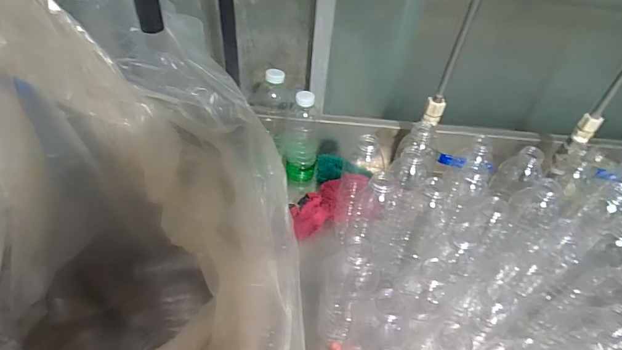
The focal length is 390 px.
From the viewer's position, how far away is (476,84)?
3.101ft

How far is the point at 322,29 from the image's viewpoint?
2.318 ft

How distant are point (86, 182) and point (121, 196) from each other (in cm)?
6.5

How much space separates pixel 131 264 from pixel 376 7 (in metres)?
0.653

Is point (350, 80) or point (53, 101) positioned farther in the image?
point (350, 80)

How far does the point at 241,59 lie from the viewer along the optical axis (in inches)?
31.77

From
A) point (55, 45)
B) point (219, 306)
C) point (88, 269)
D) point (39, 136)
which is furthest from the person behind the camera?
point (88, 269)

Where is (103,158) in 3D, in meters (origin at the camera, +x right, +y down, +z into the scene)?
(-0.234, -0.018, 0.445)

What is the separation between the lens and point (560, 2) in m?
0.805

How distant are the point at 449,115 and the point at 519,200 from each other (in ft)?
1.577

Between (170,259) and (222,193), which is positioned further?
(170,259)

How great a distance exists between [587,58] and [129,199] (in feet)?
2.906

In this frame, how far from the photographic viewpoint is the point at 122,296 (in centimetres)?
73.8

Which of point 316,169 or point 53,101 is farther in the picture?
point 316,169

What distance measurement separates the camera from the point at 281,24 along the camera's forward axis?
754 millimetres

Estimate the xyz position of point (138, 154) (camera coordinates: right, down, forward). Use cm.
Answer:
(-19.1, -2.2, 43.9)

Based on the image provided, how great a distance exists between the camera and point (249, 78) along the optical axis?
0.833 m

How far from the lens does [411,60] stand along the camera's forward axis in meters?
0.777

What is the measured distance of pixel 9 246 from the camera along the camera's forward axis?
464 millimetres

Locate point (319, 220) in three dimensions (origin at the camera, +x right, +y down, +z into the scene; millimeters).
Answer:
(15, 75, 659)

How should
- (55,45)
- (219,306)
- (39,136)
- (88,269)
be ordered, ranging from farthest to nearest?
(88,269), (219,306), (39,136), (55,45)

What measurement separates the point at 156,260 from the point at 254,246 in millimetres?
320

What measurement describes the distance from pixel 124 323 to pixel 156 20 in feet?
1.990
